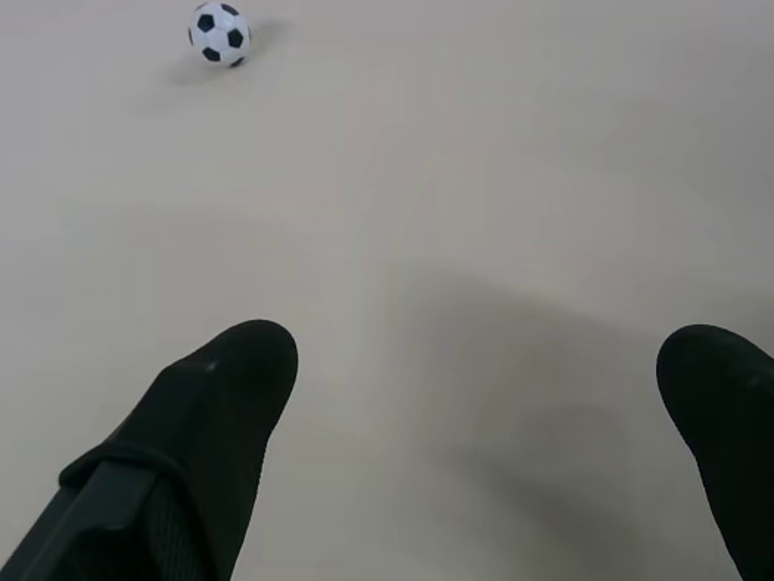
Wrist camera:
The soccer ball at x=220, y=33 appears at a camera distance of 0.228 meters.
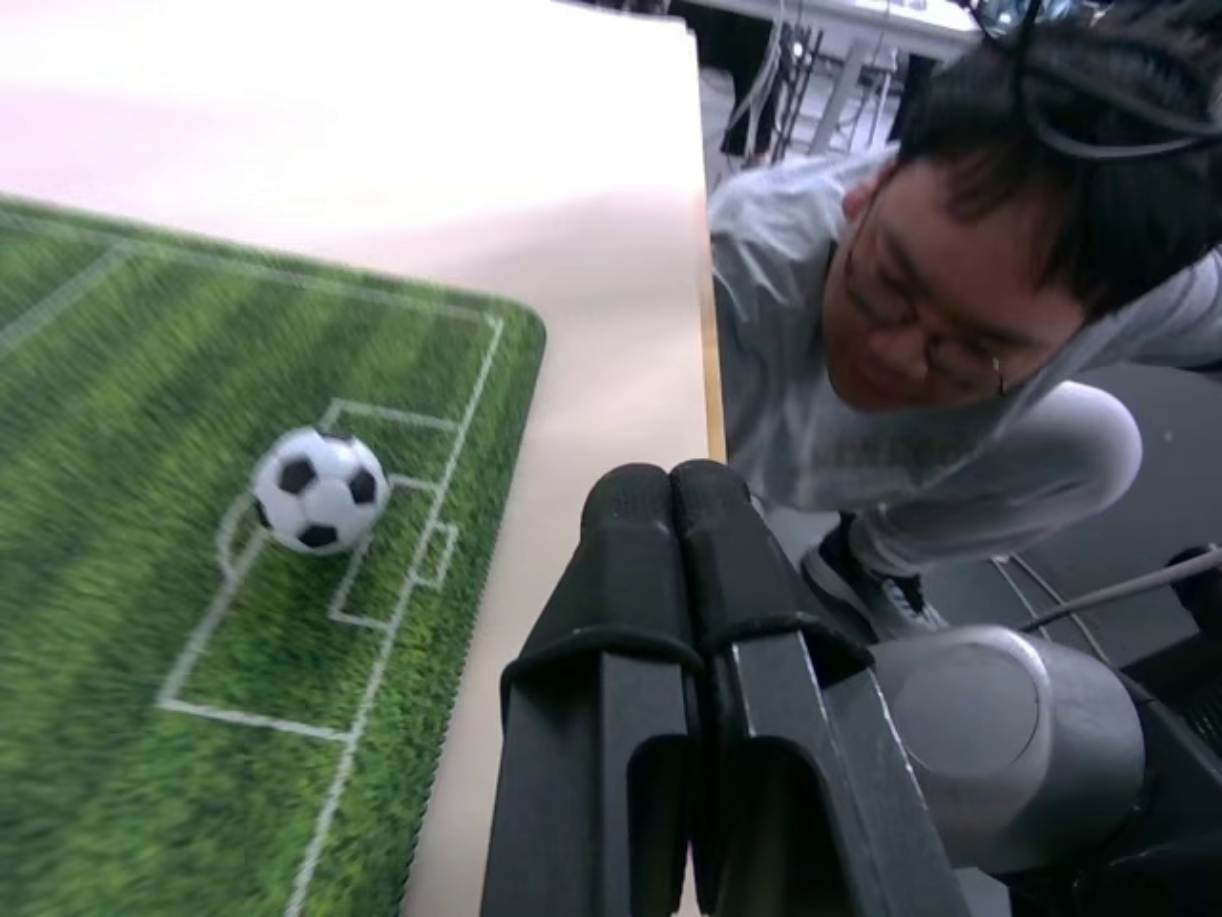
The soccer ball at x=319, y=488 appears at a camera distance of 0.130 meters.
